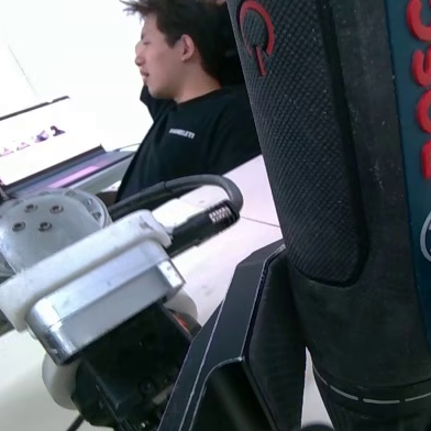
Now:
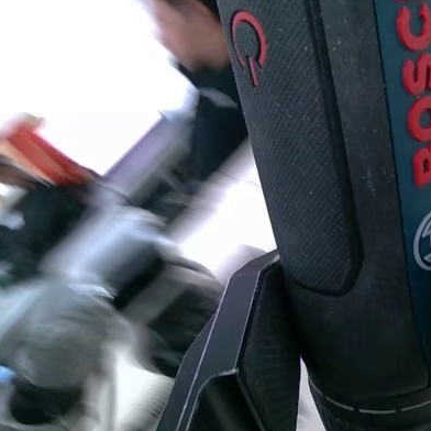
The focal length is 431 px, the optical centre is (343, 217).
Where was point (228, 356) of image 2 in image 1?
on the gripper
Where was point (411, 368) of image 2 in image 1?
on the gripper
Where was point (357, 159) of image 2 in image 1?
moved
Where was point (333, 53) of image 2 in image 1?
moved
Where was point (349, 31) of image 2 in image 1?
moved
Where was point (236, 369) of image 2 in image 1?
on the gripper
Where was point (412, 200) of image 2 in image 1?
on the gripper
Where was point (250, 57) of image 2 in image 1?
on the gripper
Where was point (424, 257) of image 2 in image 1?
on the gripper
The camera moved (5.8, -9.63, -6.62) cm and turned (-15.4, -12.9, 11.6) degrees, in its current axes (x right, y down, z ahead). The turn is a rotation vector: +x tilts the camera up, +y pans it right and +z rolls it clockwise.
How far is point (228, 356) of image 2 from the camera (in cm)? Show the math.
Same point in image 1: it moves with the camera, so can't triangulate
Estimated depth ≈ 6.2 cm
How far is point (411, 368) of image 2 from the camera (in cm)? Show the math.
Same point in image 1: it moves with the camera, so can't triangulate
Estimated depth ≈ 7.8 cm
